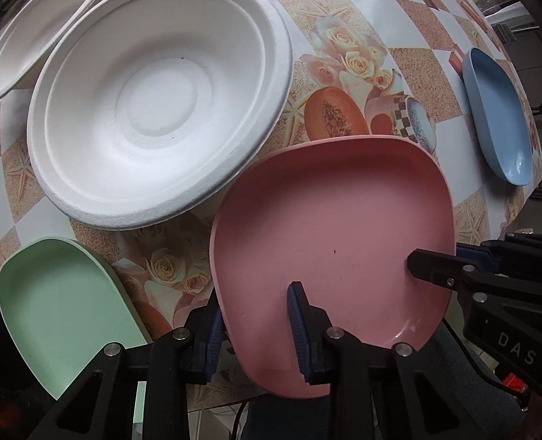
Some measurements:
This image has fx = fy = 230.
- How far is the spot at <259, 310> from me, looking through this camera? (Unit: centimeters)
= 11.3
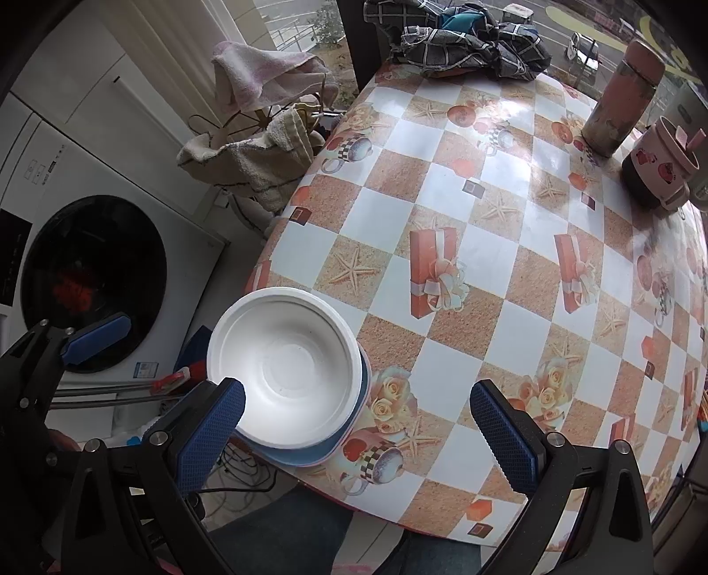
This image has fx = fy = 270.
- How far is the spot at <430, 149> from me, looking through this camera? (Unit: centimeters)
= 29.1
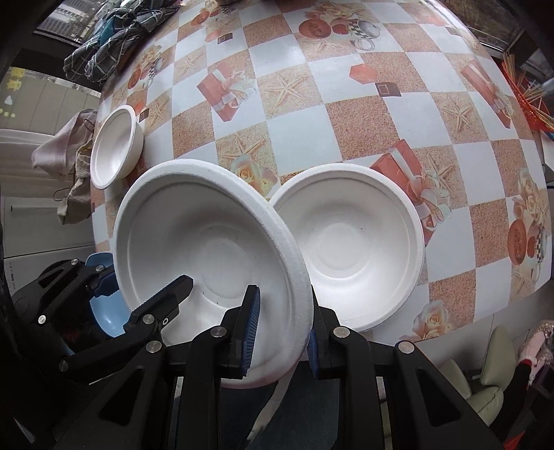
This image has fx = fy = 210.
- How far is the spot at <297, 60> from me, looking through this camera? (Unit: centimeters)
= 18.4
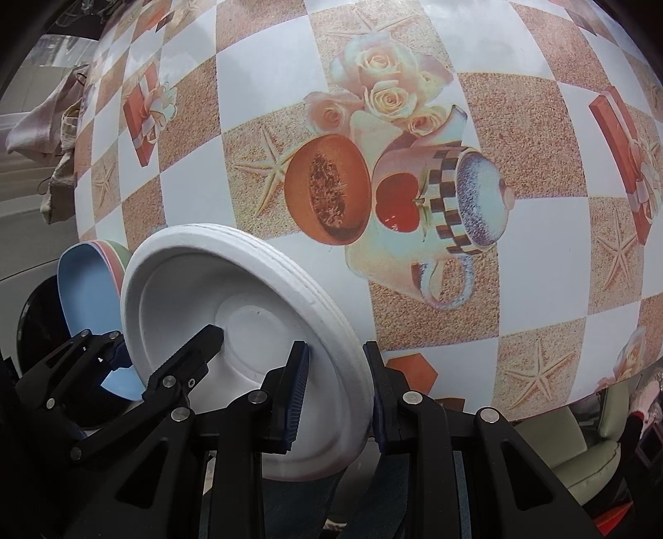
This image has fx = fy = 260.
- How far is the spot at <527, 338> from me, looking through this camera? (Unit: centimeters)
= 12.2
